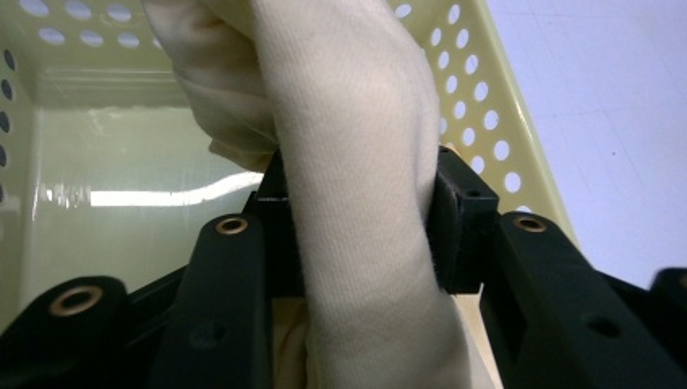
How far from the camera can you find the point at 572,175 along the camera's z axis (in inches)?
12.64

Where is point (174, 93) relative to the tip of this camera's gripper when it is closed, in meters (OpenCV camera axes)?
(-0.113, -0.060, 0.115)

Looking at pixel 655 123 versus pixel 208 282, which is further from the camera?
pixel 655 123

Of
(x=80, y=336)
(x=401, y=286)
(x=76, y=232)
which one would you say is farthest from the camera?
(x=76, y=232)

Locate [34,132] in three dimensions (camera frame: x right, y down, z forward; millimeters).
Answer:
(-171, -35, 193)

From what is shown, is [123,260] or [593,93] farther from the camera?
[593,93]

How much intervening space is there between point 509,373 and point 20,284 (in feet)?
0.717

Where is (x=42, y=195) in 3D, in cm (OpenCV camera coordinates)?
(-16.1, 0.0, 18.7)

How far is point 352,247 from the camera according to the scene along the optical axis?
73mm

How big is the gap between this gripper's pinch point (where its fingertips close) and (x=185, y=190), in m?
0.142

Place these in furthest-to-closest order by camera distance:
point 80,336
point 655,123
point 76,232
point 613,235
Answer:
1. point 655,123
2. point 613,235
3. point 76,232
4. point 80,336

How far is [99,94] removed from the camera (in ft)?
0.690

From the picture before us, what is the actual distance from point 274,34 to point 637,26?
61.8 centimetres

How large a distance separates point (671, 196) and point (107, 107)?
524 millimetres

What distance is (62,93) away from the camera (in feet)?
0.671

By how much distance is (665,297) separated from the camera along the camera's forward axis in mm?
62

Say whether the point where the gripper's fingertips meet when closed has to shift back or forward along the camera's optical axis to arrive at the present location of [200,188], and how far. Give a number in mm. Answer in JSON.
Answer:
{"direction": "forward", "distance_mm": 105}

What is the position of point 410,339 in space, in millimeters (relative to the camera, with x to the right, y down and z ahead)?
(15, 32, 78)

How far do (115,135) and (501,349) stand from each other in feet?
0.738

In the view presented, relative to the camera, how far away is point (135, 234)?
195mm

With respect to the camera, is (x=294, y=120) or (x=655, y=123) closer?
(x=294, y=120)

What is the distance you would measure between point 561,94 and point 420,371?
0.370 metres

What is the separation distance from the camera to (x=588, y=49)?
407mm

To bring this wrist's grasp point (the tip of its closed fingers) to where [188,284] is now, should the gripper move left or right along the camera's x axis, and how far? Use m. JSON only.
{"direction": "left", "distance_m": 0.032}

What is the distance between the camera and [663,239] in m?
0.345

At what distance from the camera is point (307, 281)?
78 mm

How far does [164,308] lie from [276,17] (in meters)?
0.061
